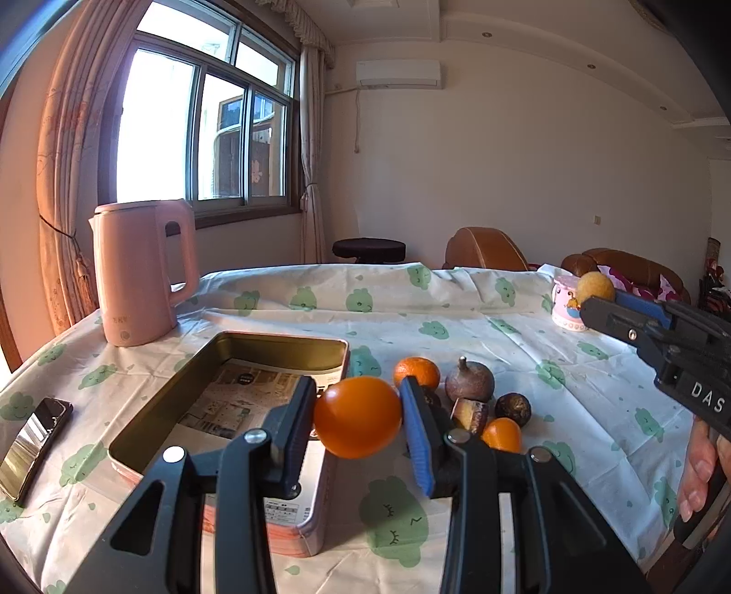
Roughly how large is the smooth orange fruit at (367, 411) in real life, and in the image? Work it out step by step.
Physical size ≈ 3.6 cm
Edge pixels: (318, 436), (398, 396)
Size in pixels = √((398 - 318)² + (436 - 396)²) = 89 px
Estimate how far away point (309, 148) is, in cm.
203.4
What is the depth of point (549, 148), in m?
1.826
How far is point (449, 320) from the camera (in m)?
0.439
